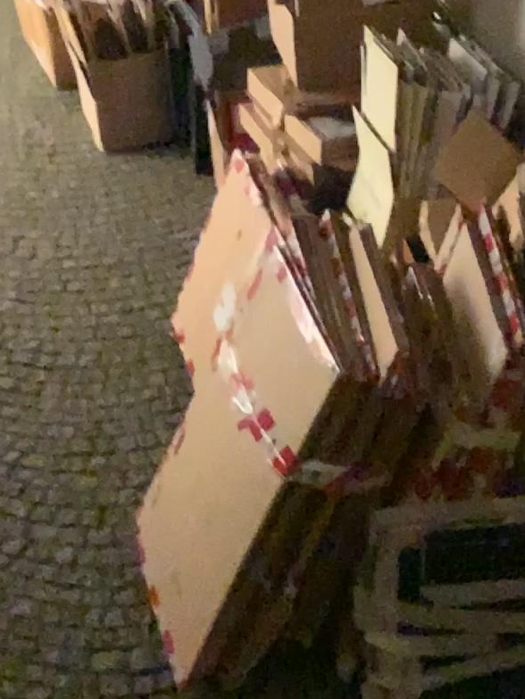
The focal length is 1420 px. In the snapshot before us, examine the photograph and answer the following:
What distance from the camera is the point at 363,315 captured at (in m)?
2.86

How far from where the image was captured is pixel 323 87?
3.84 meters

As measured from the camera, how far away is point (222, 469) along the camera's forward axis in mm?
3140

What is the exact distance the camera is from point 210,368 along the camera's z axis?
352 cm

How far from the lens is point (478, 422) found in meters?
2.76

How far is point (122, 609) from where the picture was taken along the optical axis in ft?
11.0

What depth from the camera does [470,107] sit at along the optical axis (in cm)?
324

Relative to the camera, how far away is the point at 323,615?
310cm

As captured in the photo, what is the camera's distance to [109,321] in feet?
14.6
